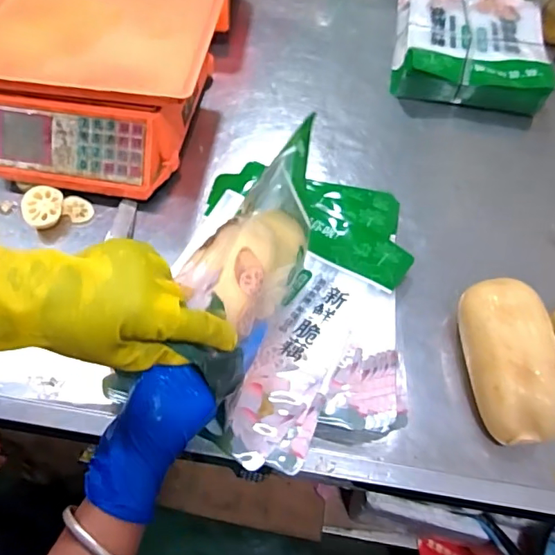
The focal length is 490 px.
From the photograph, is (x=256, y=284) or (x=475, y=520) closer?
(x=256, y=284)

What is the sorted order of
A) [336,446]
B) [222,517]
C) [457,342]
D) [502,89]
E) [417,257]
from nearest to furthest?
[336,446]
[457,342]
[417,257]
[502,89]
[222,517]

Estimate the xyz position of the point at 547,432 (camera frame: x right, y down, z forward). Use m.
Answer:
(0.234, 0.136, 0.436)

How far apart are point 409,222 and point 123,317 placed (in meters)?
0.412

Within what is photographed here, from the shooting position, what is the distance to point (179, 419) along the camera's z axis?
1.128ft

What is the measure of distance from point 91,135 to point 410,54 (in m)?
0.450

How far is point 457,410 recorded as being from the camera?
484 mm

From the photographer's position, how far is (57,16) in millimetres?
608

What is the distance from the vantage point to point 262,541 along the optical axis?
3.500 ft

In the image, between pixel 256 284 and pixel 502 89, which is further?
pixel 502 89

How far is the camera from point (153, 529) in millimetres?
1074

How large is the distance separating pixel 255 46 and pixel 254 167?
277mm

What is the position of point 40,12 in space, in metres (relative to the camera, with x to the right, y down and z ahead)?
(-0.293, -0.327, 0.609)

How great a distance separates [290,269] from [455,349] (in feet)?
0.642

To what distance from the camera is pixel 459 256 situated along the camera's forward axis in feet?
1.920

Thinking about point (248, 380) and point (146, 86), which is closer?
point (248, 380)

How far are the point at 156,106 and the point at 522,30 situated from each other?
0.564 metres

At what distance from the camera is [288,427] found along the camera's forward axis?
442 mm

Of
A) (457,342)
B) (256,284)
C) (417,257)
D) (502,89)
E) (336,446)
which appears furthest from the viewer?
(502,89)

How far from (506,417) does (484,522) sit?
36.5cm

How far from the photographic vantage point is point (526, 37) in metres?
0.744

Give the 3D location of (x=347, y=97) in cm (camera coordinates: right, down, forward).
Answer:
(10.0, -26.2, 72.9)

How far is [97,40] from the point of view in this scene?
0.581 meters
